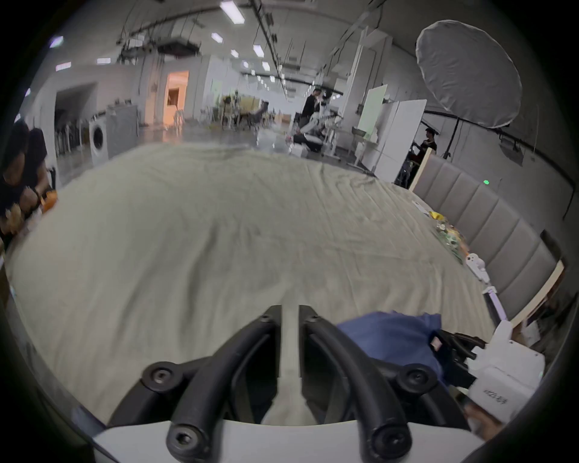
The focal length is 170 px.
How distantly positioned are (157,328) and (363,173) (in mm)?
3970

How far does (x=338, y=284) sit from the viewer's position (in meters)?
0.280

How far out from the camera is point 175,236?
27.1 centimetres

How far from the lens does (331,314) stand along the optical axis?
0.231 metres

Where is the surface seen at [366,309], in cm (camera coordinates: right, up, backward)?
(12.7, -12.9, -24.9)

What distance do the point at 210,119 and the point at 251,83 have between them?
7.216ft

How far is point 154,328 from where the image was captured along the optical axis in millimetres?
146

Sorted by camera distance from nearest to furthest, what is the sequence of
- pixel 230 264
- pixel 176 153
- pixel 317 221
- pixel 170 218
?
pixel 230 264 < pixel 170 218 < pixel 317 221 < pixel 176 153

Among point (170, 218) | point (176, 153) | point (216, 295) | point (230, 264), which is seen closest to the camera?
point (216, 295)

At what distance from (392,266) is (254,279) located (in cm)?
31.2

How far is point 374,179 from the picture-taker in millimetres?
986

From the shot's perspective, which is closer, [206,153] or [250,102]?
[206,153]

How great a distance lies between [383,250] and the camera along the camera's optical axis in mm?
396

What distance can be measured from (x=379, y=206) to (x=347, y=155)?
454.0 centimetres

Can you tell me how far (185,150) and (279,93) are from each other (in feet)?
22.433

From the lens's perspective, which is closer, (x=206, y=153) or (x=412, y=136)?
(x=206, y=153)

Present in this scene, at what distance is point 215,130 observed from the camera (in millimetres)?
4186

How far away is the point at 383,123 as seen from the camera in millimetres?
2921

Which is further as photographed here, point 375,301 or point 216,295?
point 375,301

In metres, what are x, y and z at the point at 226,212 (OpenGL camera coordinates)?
(-0.142, 0.044, -0.365)

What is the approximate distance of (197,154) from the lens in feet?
2.165

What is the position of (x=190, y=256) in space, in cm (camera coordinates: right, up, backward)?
(-16.2, -3.9, -24.8)

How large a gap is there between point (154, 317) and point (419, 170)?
1.540m
